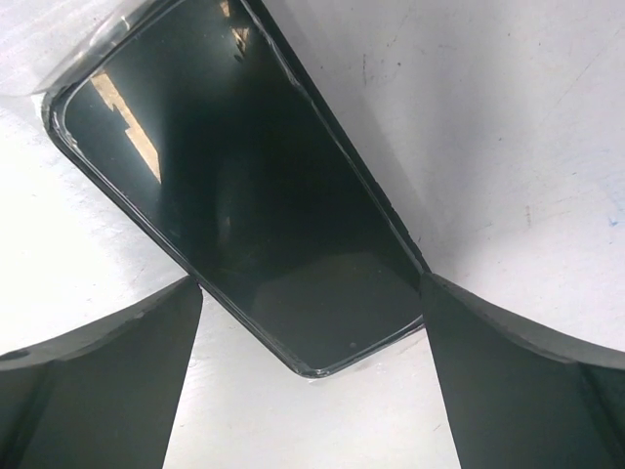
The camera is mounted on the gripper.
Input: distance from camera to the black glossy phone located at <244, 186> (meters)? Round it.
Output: 0.13 m.
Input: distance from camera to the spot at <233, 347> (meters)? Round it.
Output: 0.18 m.
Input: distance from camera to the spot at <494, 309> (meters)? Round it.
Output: 0.11 m.
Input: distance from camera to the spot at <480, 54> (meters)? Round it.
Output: 0.12 m.
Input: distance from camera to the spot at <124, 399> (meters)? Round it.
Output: 0.09 m.
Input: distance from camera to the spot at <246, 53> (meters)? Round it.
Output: 0.11 m.
